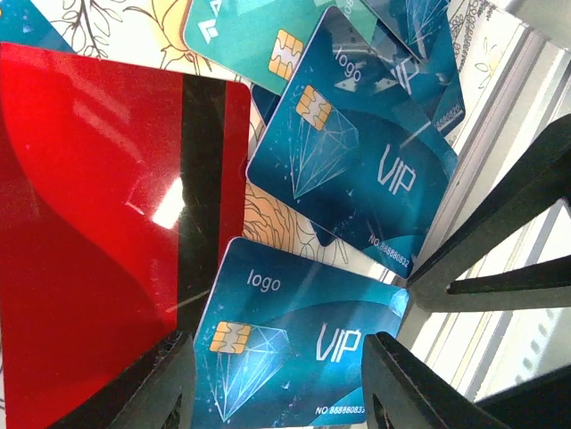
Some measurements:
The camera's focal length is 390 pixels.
Query: In a frame centered on the red card at (119, 136) with image x pointing right, is the x coordinate of the blue card at (352, 161) negative or positive?
Result: positive
Query: Is the red card at (119, 136) lost if only the left half of the frame is kept?
Result: no
Query: At a constant speed, which of the blue card at (352, 161) or the red card at (119, 136) would the camera reach later if heading straight for it?
Result: the blue card
